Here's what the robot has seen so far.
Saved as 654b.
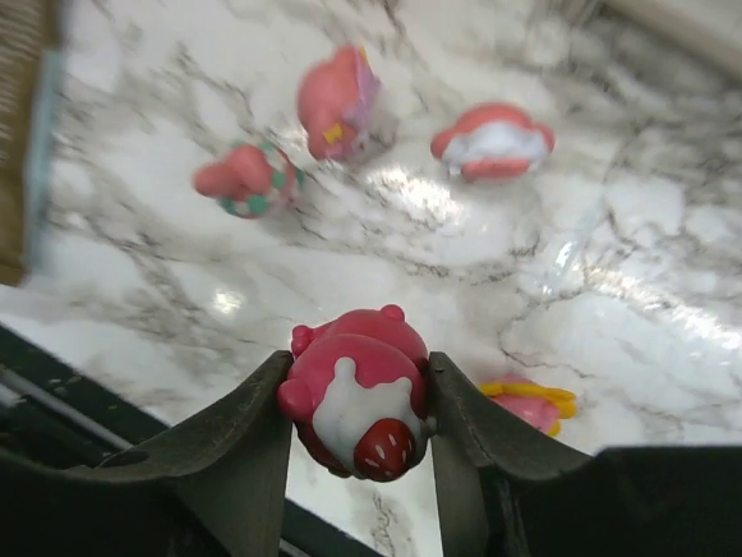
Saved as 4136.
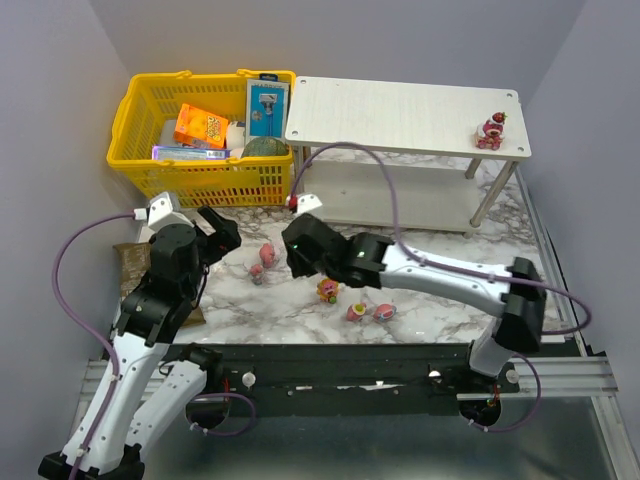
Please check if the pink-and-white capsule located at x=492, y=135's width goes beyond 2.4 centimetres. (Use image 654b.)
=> Yes.
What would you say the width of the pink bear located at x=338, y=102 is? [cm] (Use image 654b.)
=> 3.9
